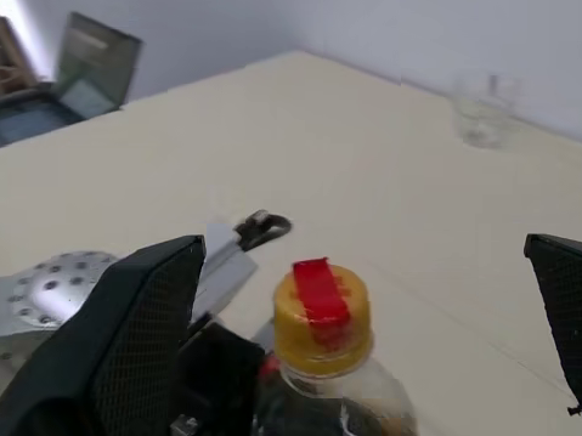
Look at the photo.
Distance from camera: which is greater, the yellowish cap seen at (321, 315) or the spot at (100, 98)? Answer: The spot at (100, 98).
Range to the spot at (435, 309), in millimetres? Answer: 413 millimetres.
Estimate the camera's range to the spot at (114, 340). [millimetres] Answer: 65 millimetres.
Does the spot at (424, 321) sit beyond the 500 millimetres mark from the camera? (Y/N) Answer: N.
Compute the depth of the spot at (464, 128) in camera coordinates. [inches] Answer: 25.6 inches.
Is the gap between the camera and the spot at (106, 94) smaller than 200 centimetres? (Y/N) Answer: Y.
